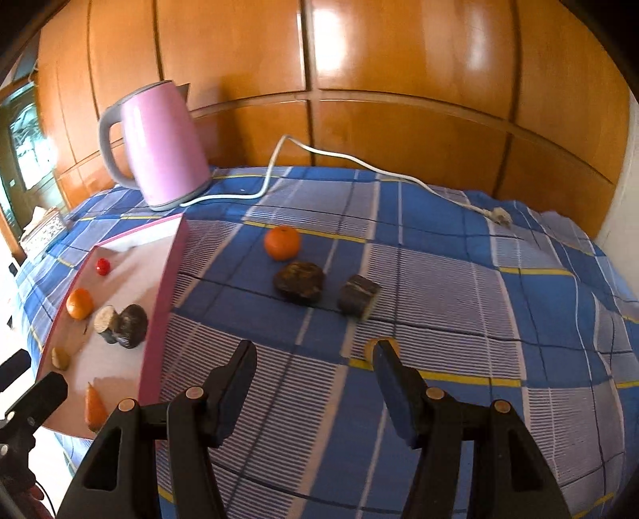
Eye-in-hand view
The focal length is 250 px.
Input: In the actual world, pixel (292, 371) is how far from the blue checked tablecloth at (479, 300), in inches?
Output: 8.1
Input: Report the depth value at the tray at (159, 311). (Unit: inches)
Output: 7.7
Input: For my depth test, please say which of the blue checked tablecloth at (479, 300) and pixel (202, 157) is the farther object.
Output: pixel (202, 157)
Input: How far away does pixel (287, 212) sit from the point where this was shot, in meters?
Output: 0.339
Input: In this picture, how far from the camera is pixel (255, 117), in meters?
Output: 0.428
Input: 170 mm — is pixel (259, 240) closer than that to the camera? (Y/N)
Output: N
